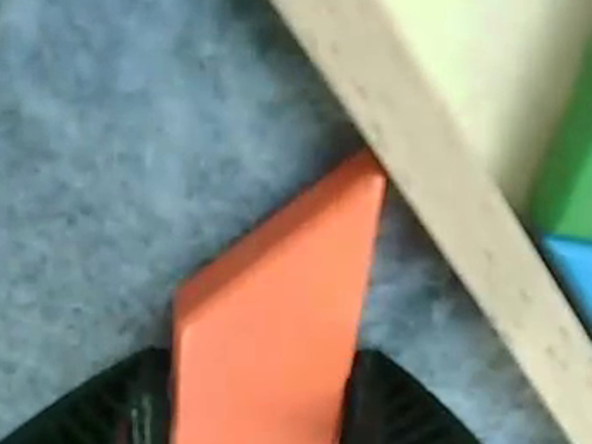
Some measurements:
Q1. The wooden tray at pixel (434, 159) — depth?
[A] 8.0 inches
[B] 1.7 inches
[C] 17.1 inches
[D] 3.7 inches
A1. D

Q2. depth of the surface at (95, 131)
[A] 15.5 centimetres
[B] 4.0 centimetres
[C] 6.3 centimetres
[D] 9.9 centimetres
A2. D

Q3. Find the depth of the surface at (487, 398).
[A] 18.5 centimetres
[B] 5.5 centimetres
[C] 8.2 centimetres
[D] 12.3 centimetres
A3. D

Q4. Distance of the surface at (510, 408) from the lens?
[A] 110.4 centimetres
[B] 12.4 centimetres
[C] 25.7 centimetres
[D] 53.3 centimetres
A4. B

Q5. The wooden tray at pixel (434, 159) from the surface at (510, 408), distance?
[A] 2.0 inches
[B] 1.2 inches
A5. A

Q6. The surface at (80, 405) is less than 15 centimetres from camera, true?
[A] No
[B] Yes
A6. B

